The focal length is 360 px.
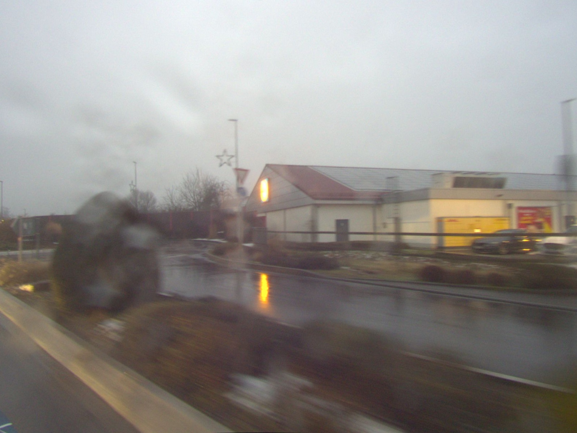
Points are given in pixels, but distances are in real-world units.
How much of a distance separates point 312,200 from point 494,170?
1386cm

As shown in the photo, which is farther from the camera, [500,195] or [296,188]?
[296,188]

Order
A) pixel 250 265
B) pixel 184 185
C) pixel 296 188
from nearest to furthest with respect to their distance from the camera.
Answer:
pixel 250 265 < pixel 296 188 < pixel 184 185

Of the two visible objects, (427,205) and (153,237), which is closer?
(153,237)

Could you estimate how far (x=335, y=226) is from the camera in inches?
1122

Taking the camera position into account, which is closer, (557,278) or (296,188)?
(557,278)

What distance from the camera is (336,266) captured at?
37.4 ft

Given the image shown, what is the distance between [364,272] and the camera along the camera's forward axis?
10.8m

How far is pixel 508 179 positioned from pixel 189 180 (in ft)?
172

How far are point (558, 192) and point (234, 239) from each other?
967 inches

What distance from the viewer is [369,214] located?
97.1 ft

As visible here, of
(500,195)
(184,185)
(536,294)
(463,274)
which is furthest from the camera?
(184,185)

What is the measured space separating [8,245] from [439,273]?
20.1 m

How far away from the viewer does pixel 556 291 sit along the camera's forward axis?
7743 millimetres

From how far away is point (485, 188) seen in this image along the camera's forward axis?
28.2 metres

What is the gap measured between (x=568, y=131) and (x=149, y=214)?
1615cm

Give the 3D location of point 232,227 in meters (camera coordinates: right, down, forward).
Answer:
(-4.49, 0.82, 28.32)

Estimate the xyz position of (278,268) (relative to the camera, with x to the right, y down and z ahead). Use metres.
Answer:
(-0.33, 1.56, 11.19)

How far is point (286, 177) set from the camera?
34.1m

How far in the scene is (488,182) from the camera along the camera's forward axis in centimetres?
2805

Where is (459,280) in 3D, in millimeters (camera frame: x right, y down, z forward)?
(3949, 1432, 8694)

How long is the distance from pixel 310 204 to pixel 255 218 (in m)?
4.40

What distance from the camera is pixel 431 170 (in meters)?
27.3
